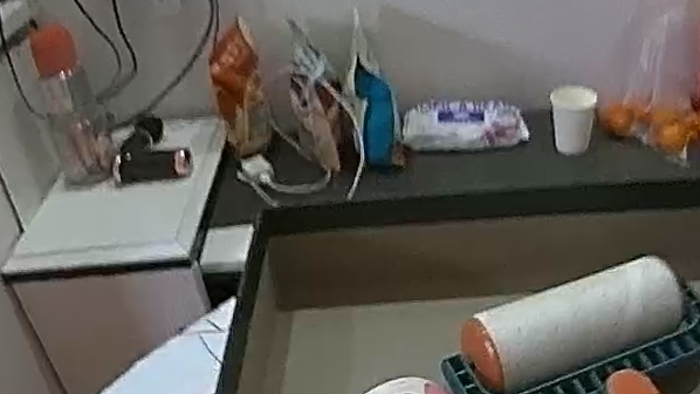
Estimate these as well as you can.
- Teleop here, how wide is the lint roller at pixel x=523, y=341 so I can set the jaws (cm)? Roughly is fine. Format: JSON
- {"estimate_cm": 4}
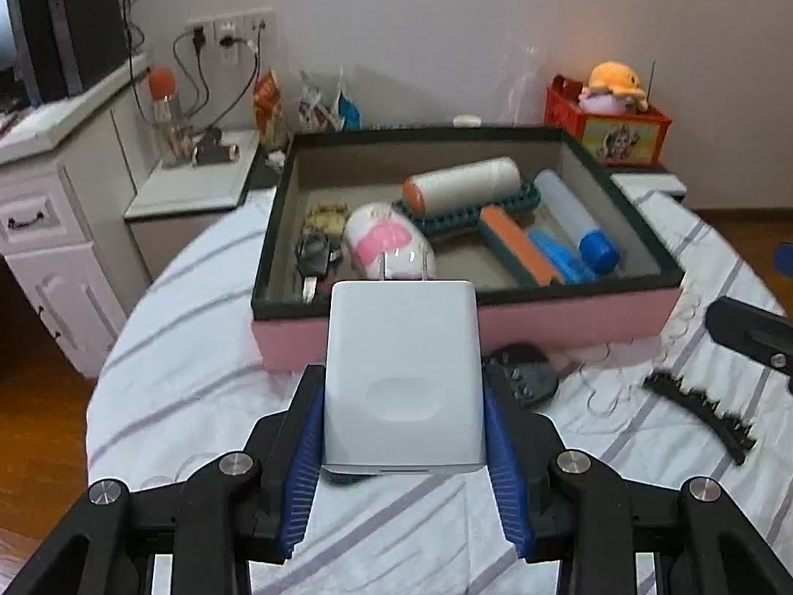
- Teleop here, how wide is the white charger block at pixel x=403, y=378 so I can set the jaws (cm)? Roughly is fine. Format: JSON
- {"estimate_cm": 4}
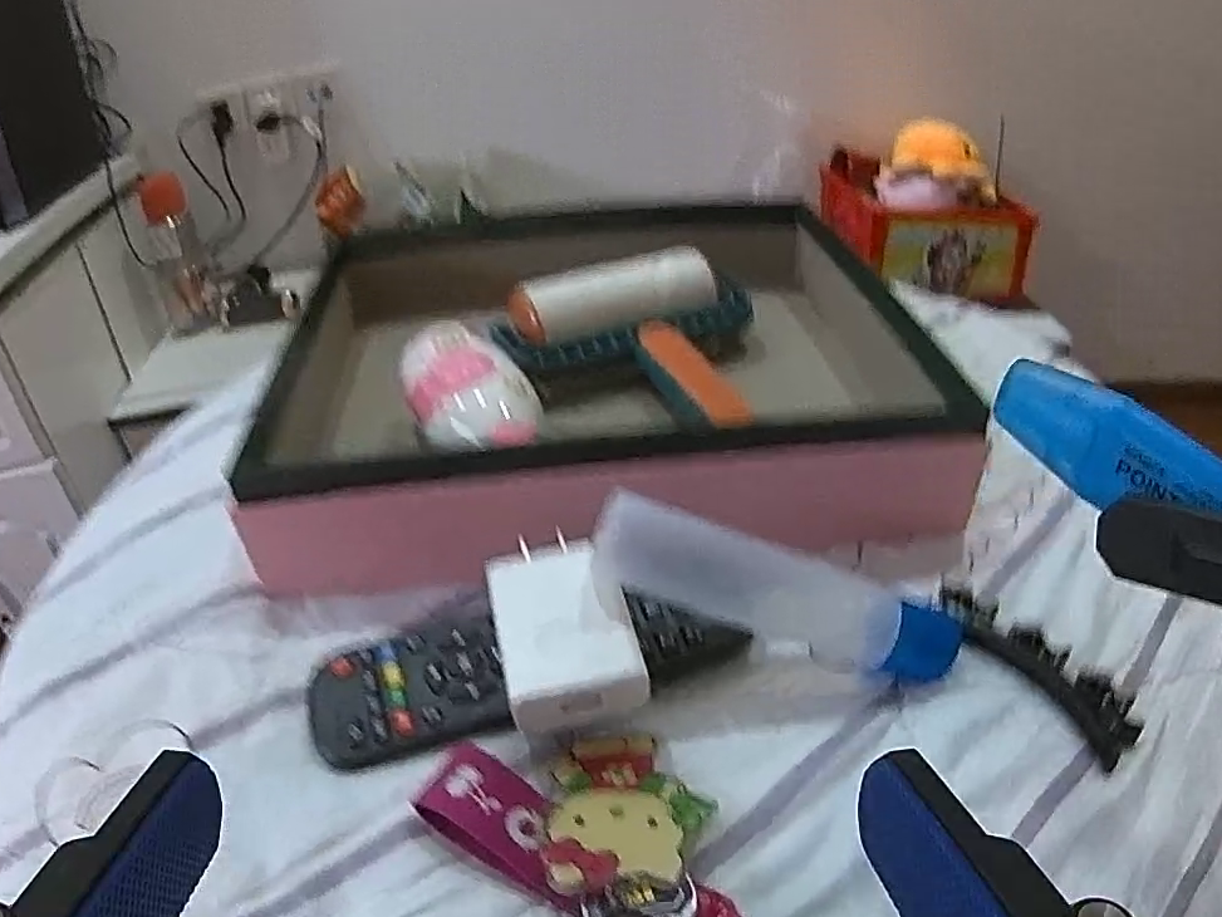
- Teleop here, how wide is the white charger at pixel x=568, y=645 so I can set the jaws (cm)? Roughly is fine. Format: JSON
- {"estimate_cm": 4}
